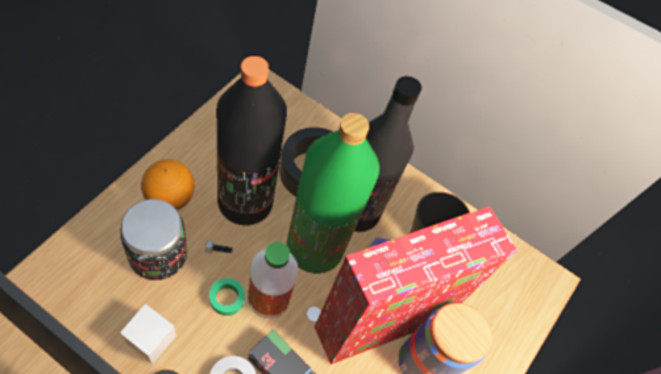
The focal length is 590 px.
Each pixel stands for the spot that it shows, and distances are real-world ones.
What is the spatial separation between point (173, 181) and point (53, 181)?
0.987 meters

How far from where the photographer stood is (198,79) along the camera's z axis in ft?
6.247

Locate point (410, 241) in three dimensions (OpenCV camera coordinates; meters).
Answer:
(0.083, 0.058, 0.646)

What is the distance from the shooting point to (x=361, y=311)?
2.073ft

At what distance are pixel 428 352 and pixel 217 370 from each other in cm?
26.9

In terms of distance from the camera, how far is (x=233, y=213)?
2.859 feet

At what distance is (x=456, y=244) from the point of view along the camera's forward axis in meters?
0.653

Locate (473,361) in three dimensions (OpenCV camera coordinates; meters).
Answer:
(0.158, 0.197, 0.695)

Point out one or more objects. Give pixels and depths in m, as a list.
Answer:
- jar [154, 239]: 0.759 m
- box [408, 282]: 0.621 m

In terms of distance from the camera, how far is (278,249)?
0.713 m

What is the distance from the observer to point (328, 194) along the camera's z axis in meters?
0.681

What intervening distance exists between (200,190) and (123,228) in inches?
7.09

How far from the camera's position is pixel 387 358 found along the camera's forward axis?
83.3cm

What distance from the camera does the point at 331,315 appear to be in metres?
0.740
